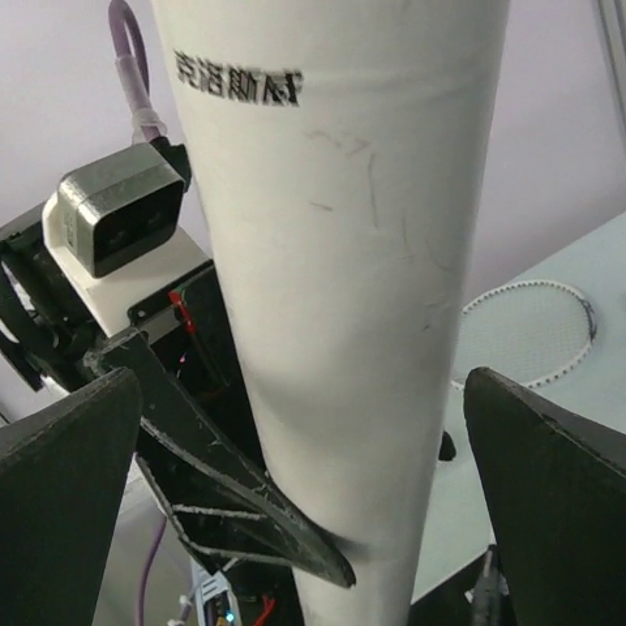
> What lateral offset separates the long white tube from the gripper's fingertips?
Roughly 0.6 centimetres right.
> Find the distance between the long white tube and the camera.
The depth is 8.8 centimetres.
